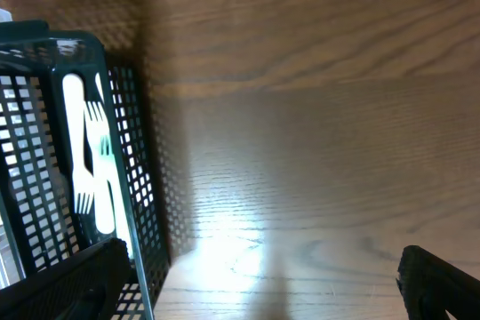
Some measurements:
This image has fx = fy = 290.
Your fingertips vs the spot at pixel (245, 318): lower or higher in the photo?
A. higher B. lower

A

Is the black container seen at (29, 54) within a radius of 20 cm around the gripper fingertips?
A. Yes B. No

B

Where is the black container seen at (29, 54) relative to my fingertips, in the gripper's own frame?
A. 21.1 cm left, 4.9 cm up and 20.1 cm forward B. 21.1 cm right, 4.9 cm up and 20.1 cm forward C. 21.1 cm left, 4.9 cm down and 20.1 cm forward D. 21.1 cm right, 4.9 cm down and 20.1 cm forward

A

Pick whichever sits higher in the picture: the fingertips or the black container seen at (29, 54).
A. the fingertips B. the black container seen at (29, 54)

B

